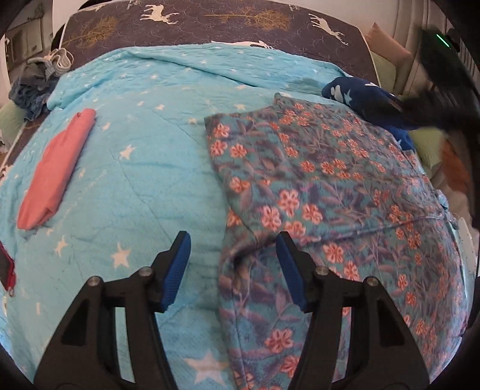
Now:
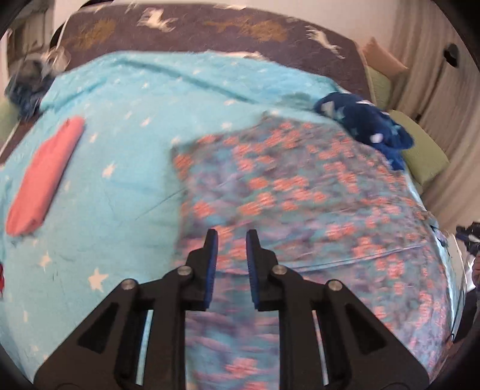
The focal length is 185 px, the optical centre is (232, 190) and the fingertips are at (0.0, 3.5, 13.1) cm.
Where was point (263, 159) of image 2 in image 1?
[281, 135]
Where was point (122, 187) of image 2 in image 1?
[142, 166]
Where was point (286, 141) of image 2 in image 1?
[300, 120]
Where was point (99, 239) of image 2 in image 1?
[120, 217]
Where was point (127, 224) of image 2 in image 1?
[150, 199]
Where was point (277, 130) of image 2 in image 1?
[290, 110]
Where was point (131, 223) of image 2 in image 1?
[154, 197]
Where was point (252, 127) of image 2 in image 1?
[266, 108]
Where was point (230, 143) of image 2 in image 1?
[248, 121]
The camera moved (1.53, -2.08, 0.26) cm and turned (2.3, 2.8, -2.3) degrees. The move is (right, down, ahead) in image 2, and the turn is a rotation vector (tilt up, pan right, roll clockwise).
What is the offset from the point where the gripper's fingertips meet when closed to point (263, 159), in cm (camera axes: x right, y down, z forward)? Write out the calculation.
Same point in image 1: (281, 135)
Lens distortion: too large to triangulate
Depth by eye ≈ 23.4 cm
Right of the camera = (x - centre x) × depth / focal length = (263 - 232) × 23.4 / 185 = 3.9 cm
Down from the camera = (y - centre y) × depth / focal length = (159 - 190) × 23.4 / 185 = -3.9 cm
From the fingertips = (right, down, depth) - fingertips = (3.9, -3.9, 23.4) - (0.0, 3.5, 13.1) = (3.9, -7.4, 10.3) cm
Is that point where the fingertips would close? no
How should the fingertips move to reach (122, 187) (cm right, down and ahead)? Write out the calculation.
Same point in image 1: (142, 166)
Lens distortion: too large to triangulate
Depth by eye ≈ 18.4 cm
Right of the camera ≈ -12.5 cm
Down from the camera ≈ -0.2 cm
From the fingertips = (right, down, depth) - fingertips = (-12.5, -0.2, 18.4) - (0.0, 3.5, 13.1) = (-12.5, -3.7, 5.3) cm
Is that point where the fingertips would close? no
